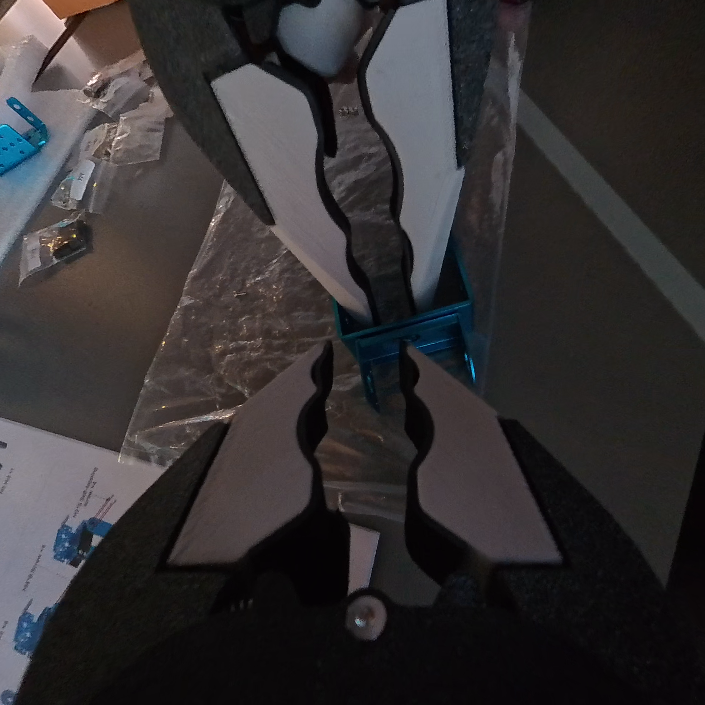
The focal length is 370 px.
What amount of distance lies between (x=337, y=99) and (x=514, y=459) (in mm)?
257

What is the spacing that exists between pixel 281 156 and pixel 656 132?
0.576 ft

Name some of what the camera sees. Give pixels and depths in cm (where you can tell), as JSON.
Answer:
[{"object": "grey counter", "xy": [54, 333], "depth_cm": 25.0}, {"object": "clear plastic bag", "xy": [242, 323]}, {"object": "printed sheet", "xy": [31, 512], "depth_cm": 19.9}, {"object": "bracket", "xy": [414, 338]}]

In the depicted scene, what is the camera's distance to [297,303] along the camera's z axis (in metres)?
0.198

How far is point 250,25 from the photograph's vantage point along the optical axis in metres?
0.104

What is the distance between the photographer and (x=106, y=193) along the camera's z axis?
0.952 feet

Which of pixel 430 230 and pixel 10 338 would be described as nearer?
pixel 430 230

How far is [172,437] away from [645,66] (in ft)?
0.991

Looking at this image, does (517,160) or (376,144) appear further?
(376,144)

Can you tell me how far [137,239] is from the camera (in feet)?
0.852

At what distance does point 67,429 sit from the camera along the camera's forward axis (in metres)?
0.214

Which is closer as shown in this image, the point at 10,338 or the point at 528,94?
the point at 528,94

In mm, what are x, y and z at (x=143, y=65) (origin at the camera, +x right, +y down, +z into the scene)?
(-175, -241, 343)

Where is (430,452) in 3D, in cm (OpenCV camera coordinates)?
(1.9, 2.4, 8.2)

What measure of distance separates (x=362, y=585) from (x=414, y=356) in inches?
3.58

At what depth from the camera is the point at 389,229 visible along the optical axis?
19.7 cm

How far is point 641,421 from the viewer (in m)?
0.127

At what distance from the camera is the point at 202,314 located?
0.216m
